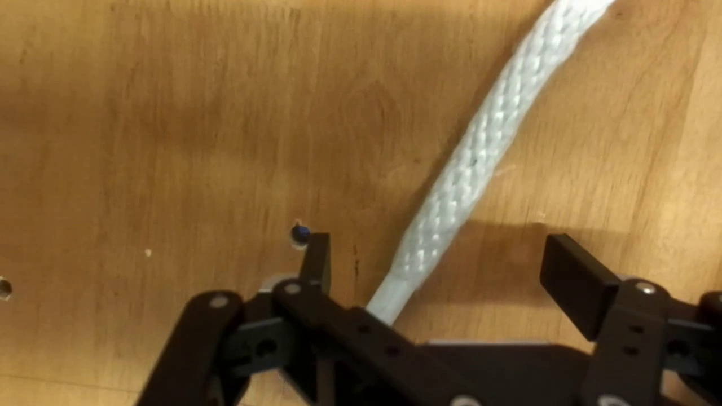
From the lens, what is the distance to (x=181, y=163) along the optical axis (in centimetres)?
17.0

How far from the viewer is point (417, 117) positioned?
166 millimetres

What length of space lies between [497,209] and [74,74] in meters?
0.180

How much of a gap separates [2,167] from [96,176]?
40mm

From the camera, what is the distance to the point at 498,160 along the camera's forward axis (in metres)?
0.160

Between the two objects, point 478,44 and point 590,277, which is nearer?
point 590,277

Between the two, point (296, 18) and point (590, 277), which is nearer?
point (590, 277)

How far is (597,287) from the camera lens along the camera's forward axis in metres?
0.128

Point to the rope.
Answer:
(474, 158)

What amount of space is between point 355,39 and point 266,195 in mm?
72

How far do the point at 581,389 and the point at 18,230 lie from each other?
0.700 feet

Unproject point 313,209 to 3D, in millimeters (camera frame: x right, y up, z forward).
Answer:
(-21, -2, 172)

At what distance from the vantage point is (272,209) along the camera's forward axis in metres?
0.173

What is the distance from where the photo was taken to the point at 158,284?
17.9 cm

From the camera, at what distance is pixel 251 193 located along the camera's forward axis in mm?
172

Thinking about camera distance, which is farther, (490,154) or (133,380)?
(133,380)

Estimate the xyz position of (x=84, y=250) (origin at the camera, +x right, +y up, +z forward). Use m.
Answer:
(-0.119, -0.019, 0.177)

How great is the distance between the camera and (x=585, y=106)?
164 millimetres
